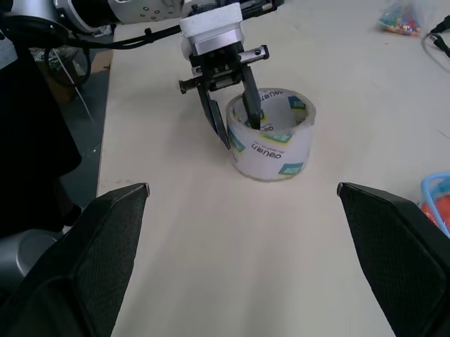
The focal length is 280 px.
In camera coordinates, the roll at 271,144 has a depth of 25 cm.
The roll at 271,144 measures 8 cm across.
